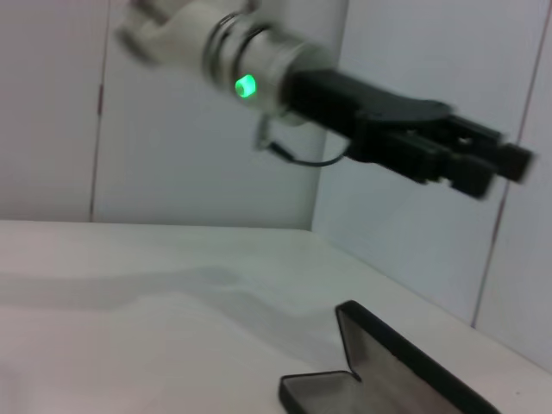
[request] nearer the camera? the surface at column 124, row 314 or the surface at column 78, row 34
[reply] The surface at column 124, row 314.
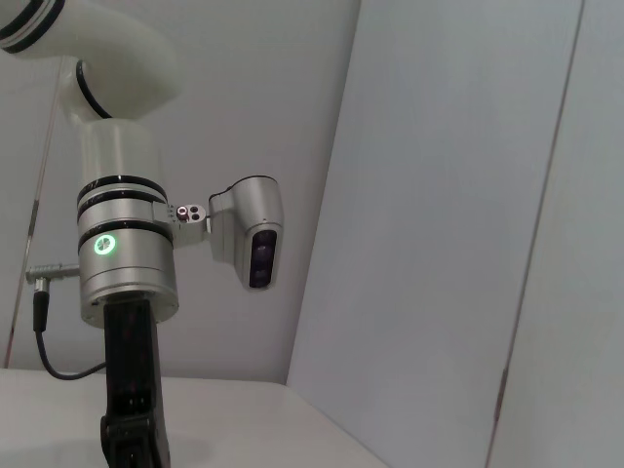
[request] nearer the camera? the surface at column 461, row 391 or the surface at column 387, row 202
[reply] The surface at column 461, row 391.
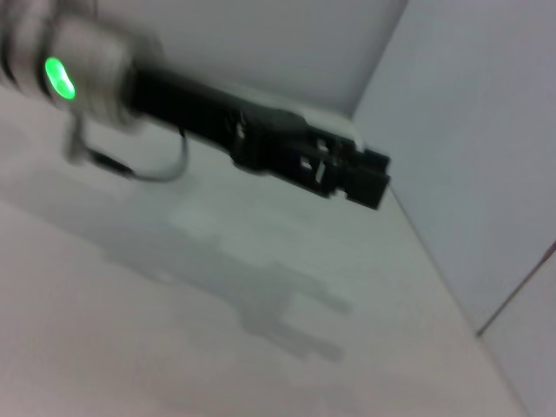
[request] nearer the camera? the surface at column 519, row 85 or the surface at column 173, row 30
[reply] The surface at column 519, row 85.
